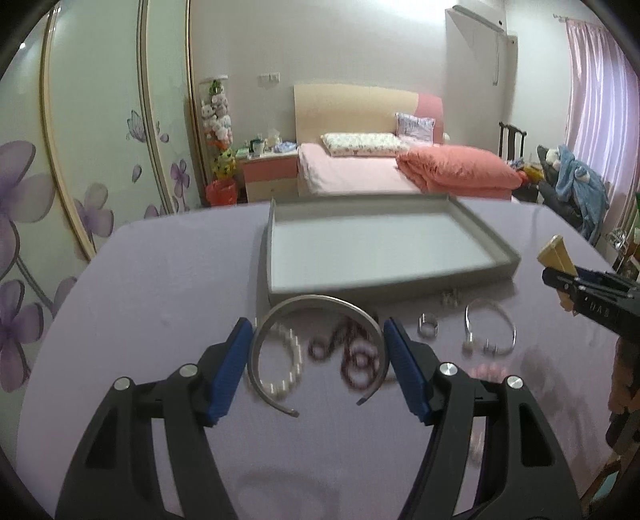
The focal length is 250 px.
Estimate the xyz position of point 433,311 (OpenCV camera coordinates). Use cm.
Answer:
(12.1, 5.4, 23.8)

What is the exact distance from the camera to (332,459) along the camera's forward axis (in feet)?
0.43

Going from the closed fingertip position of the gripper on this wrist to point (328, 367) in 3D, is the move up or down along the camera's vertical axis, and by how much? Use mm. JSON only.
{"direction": "down", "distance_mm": 55}

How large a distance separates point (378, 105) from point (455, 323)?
2.24m

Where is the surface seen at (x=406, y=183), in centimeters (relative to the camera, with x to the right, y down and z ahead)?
(51.2, -45.6, 134.2)

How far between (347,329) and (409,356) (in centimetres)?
14.7

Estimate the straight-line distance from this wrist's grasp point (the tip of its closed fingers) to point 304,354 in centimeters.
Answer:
8.8

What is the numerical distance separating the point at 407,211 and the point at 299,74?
199.2 cm

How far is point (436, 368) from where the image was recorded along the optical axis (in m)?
0.07

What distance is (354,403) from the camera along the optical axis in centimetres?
16.7

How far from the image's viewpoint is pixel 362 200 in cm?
39.7

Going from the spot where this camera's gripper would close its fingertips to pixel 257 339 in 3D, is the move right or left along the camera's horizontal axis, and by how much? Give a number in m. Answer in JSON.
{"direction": "left", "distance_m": 0.031}

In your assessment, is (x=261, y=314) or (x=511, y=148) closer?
(x=261, y=314)

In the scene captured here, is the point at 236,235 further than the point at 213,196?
No

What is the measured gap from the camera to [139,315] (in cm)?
22.9

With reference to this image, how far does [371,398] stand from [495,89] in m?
3.41

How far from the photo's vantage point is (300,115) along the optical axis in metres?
1.84

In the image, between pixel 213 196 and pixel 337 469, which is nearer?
pixel 337 469

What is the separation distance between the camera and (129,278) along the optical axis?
0.916 feet

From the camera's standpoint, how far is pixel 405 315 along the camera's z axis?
0.24 m

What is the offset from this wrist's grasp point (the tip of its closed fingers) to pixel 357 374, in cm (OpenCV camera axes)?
(3.2, 6.0, 5.7)

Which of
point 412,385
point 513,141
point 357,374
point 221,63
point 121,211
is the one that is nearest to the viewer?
point 412,385

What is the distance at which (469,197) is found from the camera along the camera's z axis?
1186 millimetres

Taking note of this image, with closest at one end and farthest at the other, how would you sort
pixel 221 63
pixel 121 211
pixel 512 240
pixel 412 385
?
pixel 412 385
pixel 512 240
pixel 121 211
pixel 221 63

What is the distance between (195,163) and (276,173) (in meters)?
0.72

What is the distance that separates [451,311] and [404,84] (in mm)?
2431

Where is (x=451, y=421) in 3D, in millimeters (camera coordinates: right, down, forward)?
(34, 42, 47)
